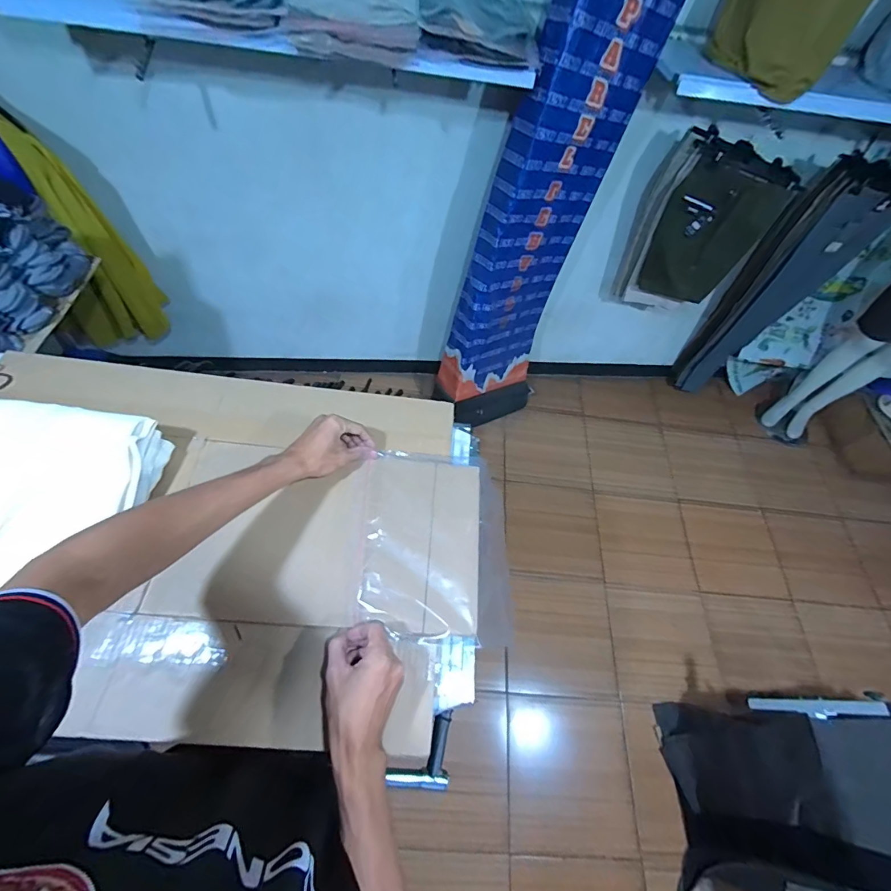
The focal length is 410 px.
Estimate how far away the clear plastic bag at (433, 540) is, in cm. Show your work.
Edges: (430, 459), (430, 639)
Real span ≈ 26.5 cm
Span in the image = 639 − 459 = 180 px
Depth = focal length × real span / span in the image = 410 × 26.5 / 180 = 60.4 cm
